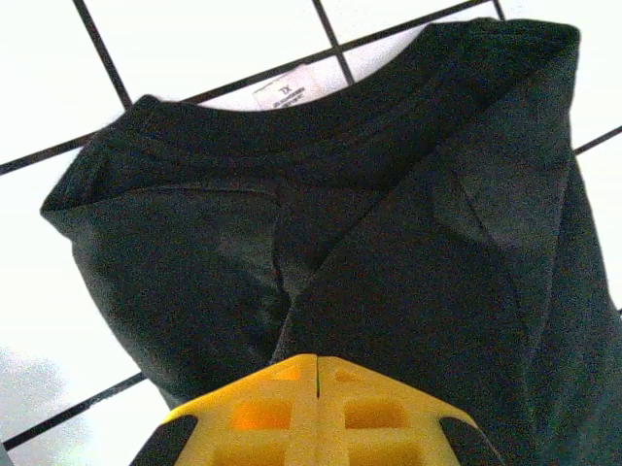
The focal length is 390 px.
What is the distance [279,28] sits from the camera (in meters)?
0.179

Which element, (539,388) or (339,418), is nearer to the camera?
(339,418)

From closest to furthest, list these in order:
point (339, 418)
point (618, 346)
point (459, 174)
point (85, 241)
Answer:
1. point (339, 418)
2. point (85, 241)
3. point (459, 174)
4. point (618, 346)

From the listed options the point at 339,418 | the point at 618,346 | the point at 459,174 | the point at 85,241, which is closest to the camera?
the point at 339,418

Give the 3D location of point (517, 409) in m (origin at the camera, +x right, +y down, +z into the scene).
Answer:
(0.088, 0.074, 0.162)

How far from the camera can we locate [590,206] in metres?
0.206

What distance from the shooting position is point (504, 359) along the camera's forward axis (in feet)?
0.543

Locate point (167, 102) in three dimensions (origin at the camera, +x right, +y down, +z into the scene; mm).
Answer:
(-61, -57, 164)

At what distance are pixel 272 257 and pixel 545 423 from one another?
0.159m

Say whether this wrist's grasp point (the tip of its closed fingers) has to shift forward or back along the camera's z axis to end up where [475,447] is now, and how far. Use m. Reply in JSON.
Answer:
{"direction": "back", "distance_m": 0.038}

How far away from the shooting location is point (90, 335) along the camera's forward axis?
0.519 feet

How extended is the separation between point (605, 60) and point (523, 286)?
161 millimetres

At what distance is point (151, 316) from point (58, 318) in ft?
0.125

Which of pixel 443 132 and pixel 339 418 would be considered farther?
pixel 443 132

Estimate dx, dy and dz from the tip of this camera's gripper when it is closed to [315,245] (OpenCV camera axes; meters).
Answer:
(0.001, -0.030, 0.076)

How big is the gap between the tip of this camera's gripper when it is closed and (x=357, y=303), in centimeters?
6.5

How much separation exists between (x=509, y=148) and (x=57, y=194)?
0.195 m

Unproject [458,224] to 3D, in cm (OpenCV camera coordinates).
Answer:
(6.8, -0.5, 17.6)

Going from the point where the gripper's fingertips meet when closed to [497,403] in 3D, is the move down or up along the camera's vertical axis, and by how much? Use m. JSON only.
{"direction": "down", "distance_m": 0.036}

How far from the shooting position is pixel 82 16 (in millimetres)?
158

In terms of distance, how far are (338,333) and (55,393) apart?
0.385 feet

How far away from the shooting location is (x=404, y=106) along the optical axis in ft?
0.625

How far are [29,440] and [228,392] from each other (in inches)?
5.32

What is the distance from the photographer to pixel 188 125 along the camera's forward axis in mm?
166

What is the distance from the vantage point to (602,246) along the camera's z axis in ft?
0.742

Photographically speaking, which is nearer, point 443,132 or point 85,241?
point 85,241

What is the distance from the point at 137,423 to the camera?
0.531 feet
